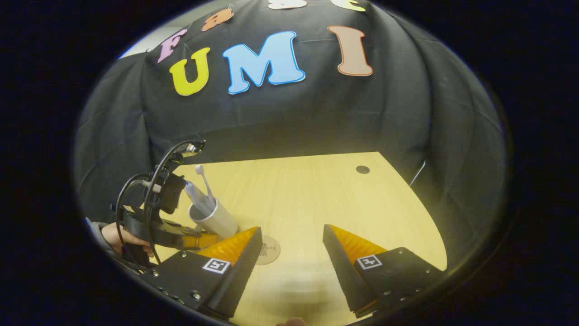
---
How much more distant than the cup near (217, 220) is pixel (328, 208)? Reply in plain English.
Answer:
It's 121 millimeters deeper.
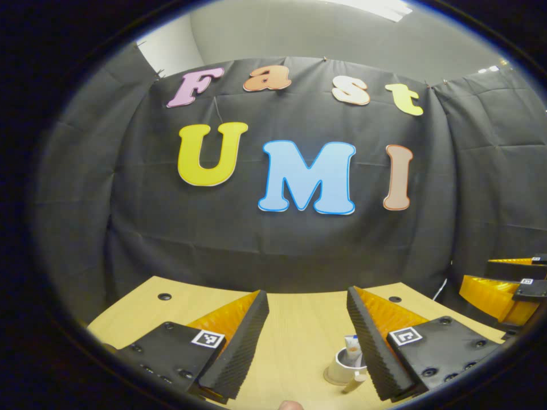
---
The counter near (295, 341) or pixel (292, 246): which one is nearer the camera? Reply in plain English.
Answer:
It looks like the counter near (295, 341) is nearer.
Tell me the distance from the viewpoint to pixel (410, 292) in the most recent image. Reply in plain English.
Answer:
It's 476 millimeters away.
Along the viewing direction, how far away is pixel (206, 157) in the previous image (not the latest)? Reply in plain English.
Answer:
I'd estimate 767 millimeters.
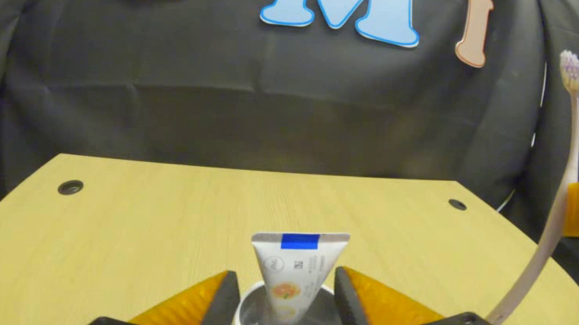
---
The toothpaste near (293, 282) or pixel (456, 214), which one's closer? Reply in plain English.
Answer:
It looks like the toothpaste near (293, 282) is nearer.
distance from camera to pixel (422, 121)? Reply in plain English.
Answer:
Approximately 568 millimeters.
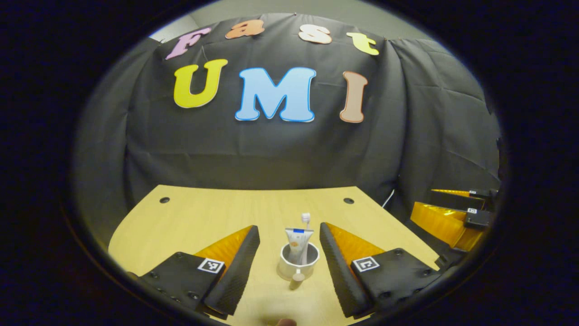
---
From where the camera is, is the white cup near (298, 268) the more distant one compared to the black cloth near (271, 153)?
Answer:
No
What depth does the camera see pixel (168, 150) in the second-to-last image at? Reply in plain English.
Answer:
The camera is 538 millimeters from pixel (168, 150) in the second-to-last image.
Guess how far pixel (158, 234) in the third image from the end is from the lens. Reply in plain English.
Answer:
Close to 666 millimeters.
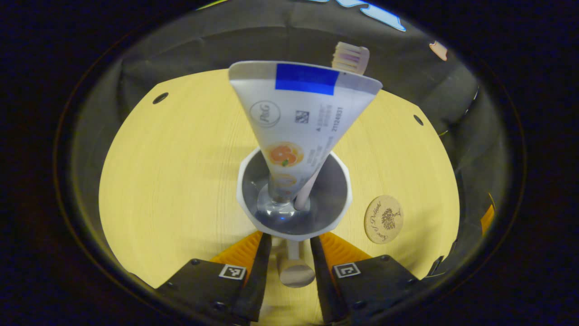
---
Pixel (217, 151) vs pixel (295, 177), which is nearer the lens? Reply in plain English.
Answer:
It's pixel (295, 177).
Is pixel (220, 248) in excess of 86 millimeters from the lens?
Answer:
Yes
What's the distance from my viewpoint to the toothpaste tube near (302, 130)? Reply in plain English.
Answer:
53 millimeters, roughly.
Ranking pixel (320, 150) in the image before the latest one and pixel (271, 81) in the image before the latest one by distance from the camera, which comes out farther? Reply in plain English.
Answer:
The more distant is pixel (320, 150) in the image before the latest one.
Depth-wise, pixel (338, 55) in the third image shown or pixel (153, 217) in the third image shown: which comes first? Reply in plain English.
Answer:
Pixel (153, 217) in the third image shown is in front.
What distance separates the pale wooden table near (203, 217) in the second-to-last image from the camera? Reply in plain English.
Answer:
Roughly 443 millimeters from the viewpoint.
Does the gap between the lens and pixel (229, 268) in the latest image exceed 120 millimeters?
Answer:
No
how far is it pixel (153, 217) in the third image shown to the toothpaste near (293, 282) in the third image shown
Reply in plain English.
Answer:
Just about 306 millimeters.
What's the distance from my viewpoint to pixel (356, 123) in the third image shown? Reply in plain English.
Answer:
That's 559 millimeters.
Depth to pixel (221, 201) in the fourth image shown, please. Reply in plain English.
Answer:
Roughly 561 millimeters.
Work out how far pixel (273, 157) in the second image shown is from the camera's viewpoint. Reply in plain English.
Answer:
It's about 611 millimeters away.
